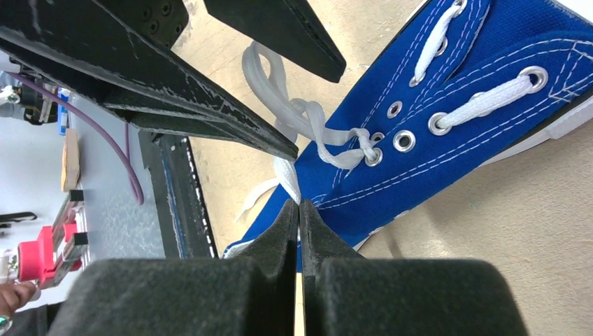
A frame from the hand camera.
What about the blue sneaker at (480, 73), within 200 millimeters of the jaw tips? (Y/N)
Y

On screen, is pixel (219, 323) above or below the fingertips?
below

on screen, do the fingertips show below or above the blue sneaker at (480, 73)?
below

